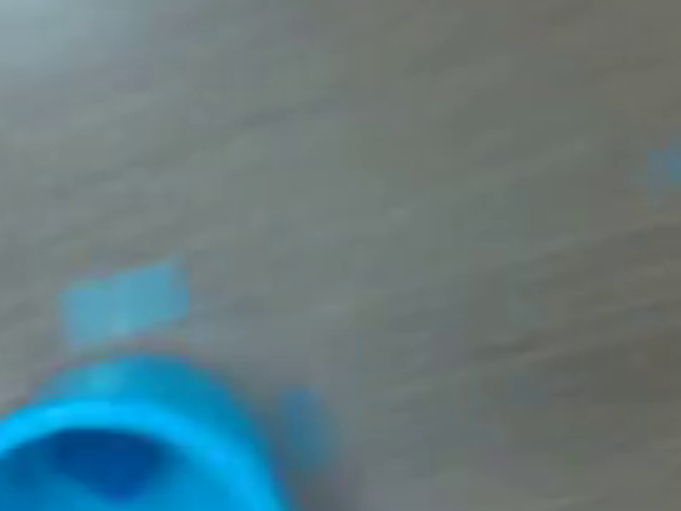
Query: Pixel <515, 11> is how far from the camera? A rough figure will do.
Result: ~41 cm.
Query: Pixel <245, 170> is how far from the camera? A rough figure will do.
Result: ~42 cm.
Query: Pixel <659, 13> is how far from the camera? A rough figure will do.
Result: ~41 cm.
